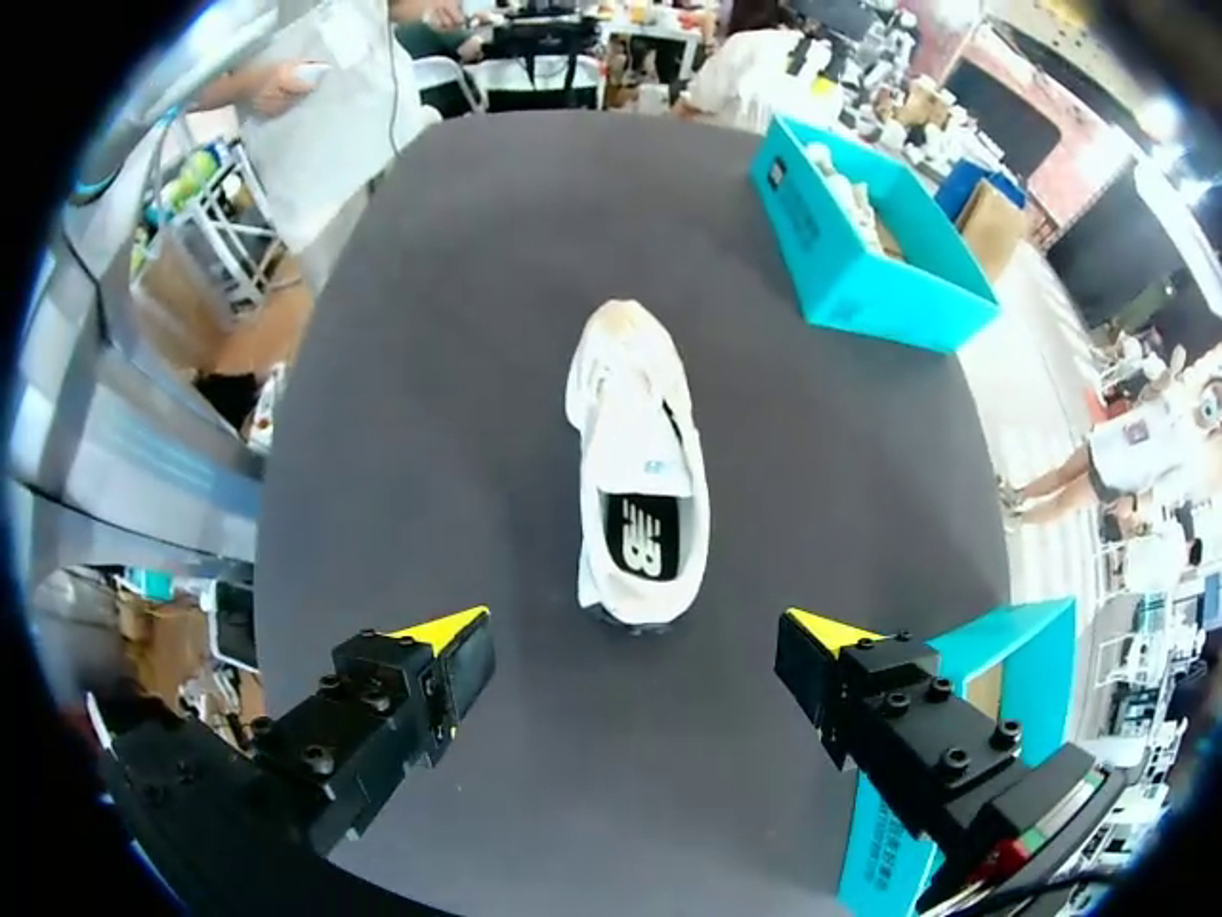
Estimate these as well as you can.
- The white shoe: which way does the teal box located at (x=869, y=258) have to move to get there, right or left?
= left
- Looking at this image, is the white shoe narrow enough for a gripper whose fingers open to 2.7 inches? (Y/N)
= N
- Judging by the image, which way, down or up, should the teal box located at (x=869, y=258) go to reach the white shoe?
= down
